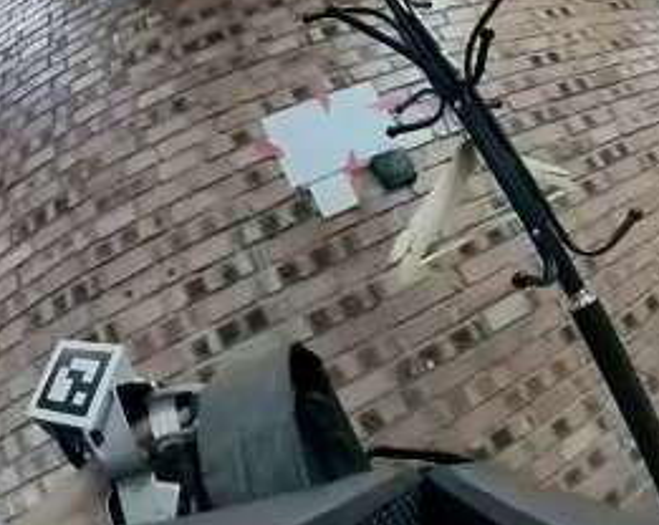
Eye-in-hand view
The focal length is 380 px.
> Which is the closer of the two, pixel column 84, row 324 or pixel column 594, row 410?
Pixel column 594, row 410
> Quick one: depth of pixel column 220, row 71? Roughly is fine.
1001 mm
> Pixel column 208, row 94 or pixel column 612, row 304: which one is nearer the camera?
Pixel column 612, row 304
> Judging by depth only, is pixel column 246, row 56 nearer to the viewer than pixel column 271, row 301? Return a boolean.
False
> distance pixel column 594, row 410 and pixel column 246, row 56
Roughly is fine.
1283 mm
